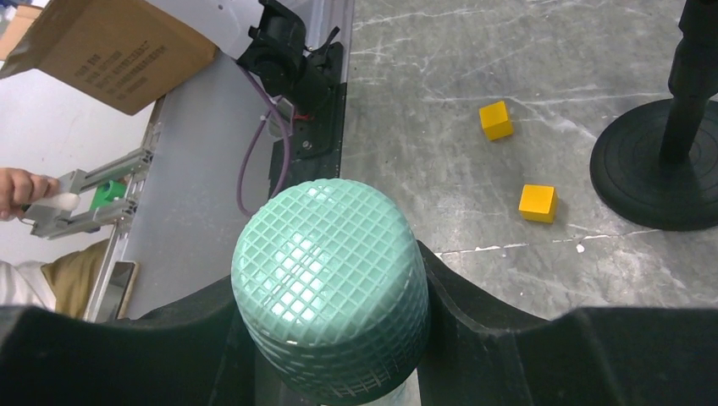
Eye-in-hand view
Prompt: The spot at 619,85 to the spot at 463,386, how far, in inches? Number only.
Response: 14.7

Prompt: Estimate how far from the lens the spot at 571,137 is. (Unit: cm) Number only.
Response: 34.0

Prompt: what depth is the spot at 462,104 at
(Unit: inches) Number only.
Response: 16.5

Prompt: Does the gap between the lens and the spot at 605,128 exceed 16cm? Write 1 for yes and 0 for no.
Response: 1

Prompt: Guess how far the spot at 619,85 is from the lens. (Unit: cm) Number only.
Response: 33.5

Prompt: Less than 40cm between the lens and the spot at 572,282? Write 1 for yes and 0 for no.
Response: 1

